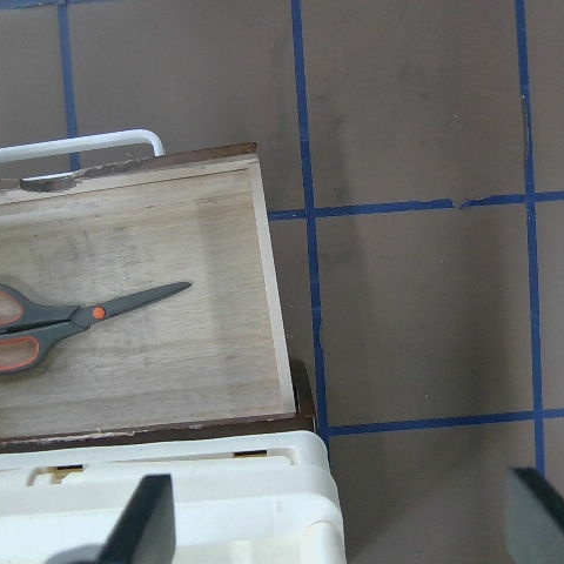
If the gripper were to line up with the scissors, would it shift left or right? Answer in a sentence. With respect to the fingers, the scissors is located on the left.
Along the approach axis only, how far from the fingertips to the scissors? Answer in a sentence. Looking down the gripper's axis, the fingertips are behind the scissors by 30.1cm.
